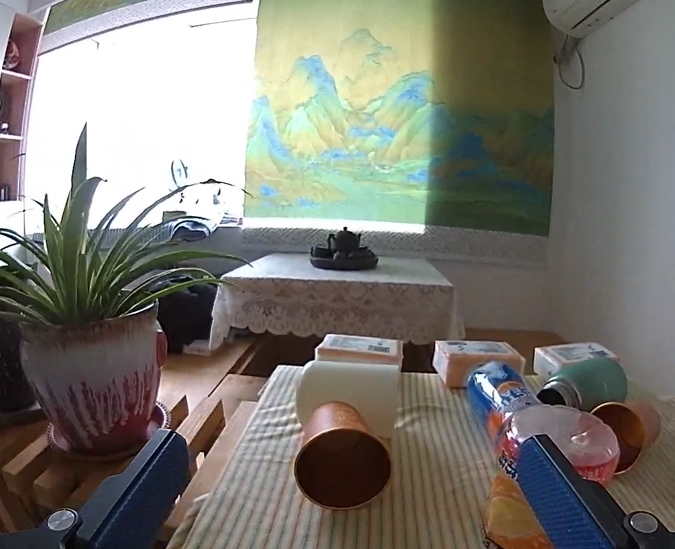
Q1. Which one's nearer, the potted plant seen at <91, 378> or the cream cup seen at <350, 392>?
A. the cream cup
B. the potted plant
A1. B

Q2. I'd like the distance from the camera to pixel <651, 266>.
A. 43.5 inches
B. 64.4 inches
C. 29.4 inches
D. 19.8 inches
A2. A

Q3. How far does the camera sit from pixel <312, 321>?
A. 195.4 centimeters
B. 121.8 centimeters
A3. B

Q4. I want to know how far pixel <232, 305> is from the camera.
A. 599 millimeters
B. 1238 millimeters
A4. B

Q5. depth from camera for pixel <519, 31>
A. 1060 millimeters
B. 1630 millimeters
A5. B

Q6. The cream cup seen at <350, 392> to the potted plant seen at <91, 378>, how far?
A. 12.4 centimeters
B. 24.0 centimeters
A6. B

